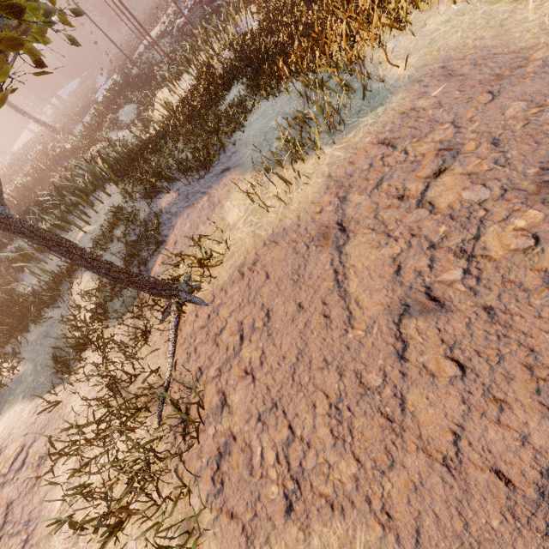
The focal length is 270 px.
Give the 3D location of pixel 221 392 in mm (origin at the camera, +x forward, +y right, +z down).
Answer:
(3217, -618, 1382)

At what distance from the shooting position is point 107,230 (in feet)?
24.3

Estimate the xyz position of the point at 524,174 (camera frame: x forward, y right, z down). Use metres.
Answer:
(2.35, 2.14, -0.86)

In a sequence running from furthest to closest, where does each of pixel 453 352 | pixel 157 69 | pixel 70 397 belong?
pixel 157 69
pixel 70 397
pixel 453 352

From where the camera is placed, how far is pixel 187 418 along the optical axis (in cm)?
299

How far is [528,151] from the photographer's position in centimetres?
241

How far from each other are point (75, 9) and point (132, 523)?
489cm

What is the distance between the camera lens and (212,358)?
3537 millimetres

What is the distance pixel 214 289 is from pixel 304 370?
1.98 meters

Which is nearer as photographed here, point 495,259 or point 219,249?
point 495,259

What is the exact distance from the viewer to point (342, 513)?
81.7 inches

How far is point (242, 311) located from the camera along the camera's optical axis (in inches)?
142

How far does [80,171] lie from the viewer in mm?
9844

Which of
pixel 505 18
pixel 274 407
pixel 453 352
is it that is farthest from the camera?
pixel 505 18

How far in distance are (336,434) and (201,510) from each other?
1.49 metres

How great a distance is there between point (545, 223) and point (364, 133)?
2.37 metres

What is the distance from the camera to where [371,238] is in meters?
2.95

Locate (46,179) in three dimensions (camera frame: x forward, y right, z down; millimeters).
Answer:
(23234, -19277, -8023)

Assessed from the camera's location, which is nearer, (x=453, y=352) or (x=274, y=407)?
(x=453, y=352)

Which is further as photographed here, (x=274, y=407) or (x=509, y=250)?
(x=274, y=407)

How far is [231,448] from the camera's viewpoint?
2.82m

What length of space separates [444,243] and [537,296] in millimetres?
765

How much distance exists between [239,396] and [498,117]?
3.91 meters
